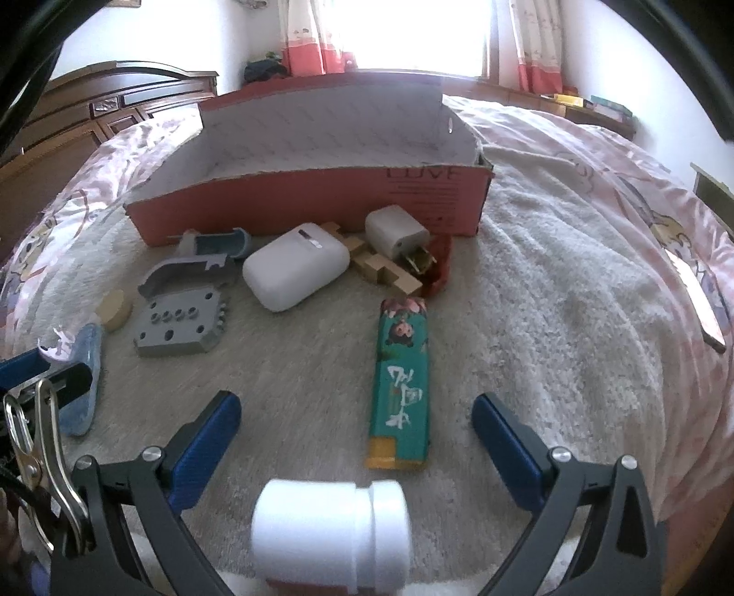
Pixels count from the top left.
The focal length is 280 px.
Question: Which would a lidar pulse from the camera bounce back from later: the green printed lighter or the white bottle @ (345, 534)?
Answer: The green printed lighter

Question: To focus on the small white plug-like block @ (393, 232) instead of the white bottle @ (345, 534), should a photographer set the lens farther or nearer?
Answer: Farther

